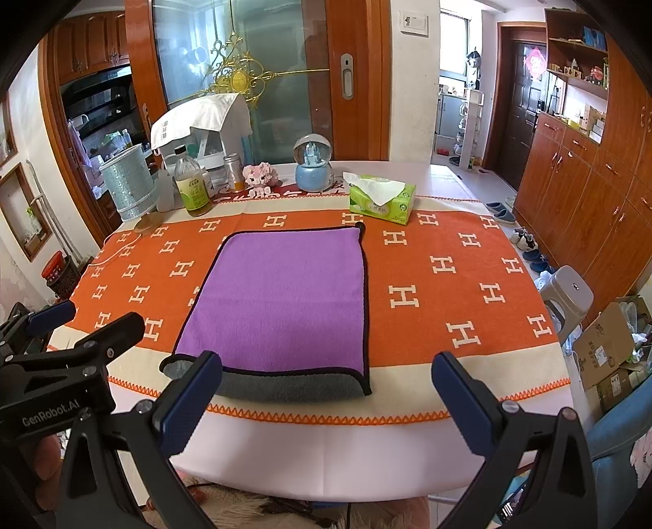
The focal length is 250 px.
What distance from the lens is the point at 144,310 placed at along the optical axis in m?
0.40

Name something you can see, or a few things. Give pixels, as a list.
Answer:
- grey stool (566, 293)

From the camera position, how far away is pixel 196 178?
21.21 inches

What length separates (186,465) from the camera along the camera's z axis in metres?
0.22

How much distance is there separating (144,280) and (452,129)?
360.3 centimetres

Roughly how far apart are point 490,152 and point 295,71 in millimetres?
3062

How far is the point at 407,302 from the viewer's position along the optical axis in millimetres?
385

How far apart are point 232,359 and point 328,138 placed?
78.3 centimetres

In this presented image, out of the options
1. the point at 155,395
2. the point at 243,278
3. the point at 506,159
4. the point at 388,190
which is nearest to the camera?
the point at 155,395

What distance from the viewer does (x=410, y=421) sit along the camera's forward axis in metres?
0.26

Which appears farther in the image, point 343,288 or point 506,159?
point 506,159

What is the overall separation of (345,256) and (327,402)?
0.849 ft

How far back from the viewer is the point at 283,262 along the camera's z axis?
455 millimetres

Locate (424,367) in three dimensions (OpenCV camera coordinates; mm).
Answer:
(134, 120, 310)

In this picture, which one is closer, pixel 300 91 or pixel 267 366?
pixel 267 366

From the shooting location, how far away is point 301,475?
225mm

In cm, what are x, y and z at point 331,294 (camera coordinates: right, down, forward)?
(0.7, 2.4, 40.1)

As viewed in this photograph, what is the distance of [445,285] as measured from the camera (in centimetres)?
40.3
